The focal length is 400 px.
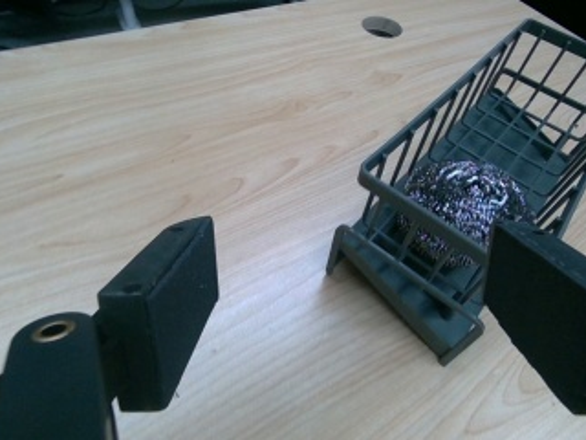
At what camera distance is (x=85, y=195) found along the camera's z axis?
29.0cm

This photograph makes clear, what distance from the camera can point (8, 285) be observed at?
0.810 ft

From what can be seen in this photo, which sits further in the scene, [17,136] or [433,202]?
[17,136]

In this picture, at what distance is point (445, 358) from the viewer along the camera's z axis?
0.743ft

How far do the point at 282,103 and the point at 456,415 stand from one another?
0.28 m

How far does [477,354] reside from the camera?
24.1cm

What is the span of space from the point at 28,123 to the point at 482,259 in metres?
0.35

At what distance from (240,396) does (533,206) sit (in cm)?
22.5

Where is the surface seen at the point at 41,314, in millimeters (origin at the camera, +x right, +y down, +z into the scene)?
(-146, 55, 238)

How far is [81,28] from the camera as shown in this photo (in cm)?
135.7

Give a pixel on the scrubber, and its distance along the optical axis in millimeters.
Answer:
(464, 197), 206 millimeters

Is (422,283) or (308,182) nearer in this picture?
(422,283)

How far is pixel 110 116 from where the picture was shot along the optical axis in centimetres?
34.0

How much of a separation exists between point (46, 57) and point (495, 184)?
1.306 ft

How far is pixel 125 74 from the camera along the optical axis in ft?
1.23

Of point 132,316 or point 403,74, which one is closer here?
point 132,316

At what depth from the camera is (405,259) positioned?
0.760 ft

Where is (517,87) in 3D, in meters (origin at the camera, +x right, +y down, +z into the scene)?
(0.245, -0.145, 0.419)

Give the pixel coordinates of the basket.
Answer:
(530, 118)
